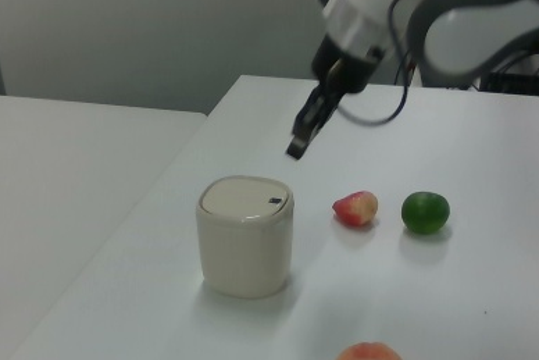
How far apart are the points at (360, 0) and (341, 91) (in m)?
0.114
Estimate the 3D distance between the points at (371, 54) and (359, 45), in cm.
2.0
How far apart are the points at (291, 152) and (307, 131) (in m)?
0.076
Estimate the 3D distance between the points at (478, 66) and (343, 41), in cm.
17.7
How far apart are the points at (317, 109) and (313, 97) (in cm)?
1.4
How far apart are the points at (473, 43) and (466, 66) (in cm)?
2.4
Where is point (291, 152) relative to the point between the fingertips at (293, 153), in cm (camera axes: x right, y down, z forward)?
-0.6, 0.1, -1.7
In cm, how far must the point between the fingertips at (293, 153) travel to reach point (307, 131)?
9.2
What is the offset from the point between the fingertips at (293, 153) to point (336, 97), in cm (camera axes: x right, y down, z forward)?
4.7, -5.9, -6.8
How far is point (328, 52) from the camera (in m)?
1.010
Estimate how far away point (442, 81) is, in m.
0.897
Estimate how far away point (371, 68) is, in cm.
101.3
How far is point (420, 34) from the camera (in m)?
0.868
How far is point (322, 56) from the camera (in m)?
1.021
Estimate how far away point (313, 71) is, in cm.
103.8
